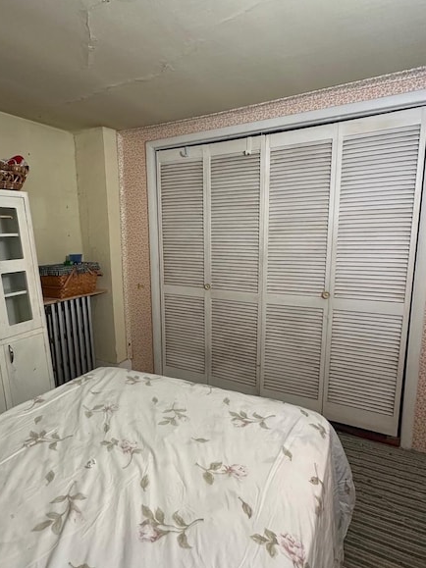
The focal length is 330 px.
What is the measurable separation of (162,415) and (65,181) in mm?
2250

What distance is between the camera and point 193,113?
8.15ft

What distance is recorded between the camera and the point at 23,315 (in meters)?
2.14

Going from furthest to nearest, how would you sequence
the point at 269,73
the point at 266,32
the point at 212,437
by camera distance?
the point at 269,73 → the point at 266,32 → the point at 212,437

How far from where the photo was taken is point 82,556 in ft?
2.52

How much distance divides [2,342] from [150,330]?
4.40 ft

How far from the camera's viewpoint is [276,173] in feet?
8.02

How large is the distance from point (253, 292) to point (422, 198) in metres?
1.19

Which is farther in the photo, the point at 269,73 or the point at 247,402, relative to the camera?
the point at 269,73

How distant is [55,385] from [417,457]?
251 centimetres

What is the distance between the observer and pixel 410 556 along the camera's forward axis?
5.17 feet

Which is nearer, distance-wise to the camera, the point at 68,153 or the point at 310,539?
the point at 310,539

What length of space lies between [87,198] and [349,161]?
2.06 meters

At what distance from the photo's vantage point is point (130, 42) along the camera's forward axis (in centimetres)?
147

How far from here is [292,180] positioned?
2.41 meters

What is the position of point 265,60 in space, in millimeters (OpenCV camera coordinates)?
(252, -1137, 1751)

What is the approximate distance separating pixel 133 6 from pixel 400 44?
4.21 feet

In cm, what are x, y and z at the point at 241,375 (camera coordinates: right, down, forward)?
(21, 74, 277)

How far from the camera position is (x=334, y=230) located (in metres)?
2.34

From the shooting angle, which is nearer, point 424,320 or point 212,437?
point 212,437

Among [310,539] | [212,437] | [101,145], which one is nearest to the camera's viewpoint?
[310,539]

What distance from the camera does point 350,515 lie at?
1.56 metres

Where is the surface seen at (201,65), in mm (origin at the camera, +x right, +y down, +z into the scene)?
(-71, -1129, 1738)
